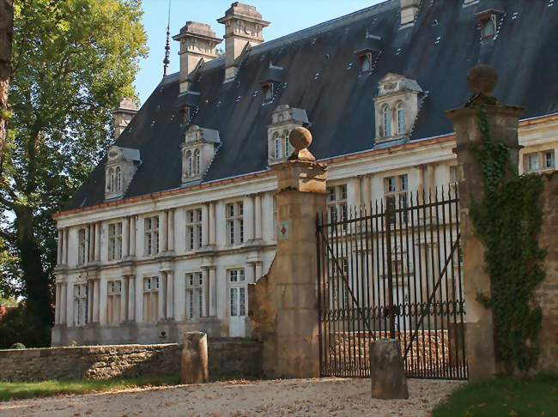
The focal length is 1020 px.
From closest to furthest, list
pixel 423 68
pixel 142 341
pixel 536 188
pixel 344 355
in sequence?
1. pixel 536 188
2. pixel 344 355
3. pixel 423 68
4. pixel 142 341

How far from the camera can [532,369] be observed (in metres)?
12.5

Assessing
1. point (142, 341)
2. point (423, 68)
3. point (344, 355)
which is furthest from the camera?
point (142, 341)

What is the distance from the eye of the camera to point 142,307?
42.1m

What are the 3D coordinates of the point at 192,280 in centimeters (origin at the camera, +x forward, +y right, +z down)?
(4003, -339, 282)

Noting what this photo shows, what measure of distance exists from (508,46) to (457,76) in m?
1.91

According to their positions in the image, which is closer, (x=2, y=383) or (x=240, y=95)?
(x=2, y=383)

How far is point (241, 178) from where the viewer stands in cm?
3747

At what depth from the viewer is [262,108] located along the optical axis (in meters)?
40.3

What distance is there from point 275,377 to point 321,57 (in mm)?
23643

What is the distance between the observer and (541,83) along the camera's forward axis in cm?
2836

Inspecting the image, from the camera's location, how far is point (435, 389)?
1394 centimetres

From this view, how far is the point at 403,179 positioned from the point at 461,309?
714 inches

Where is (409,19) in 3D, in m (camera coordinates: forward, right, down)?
(35.59, 4.54, -6.61)

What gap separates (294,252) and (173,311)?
23.8 m

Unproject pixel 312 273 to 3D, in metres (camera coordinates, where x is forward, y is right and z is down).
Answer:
(17.27, 0.56, 1.10)

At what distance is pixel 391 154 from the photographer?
104 feet

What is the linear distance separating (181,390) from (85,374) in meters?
2.66

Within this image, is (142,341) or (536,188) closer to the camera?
(536,188)

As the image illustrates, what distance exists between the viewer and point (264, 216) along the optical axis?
36.7 m

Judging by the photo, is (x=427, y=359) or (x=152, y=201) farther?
(x=152, y=201)

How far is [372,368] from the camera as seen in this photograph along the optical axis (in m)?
13.3

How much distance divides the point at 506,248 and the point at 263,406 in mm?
3673
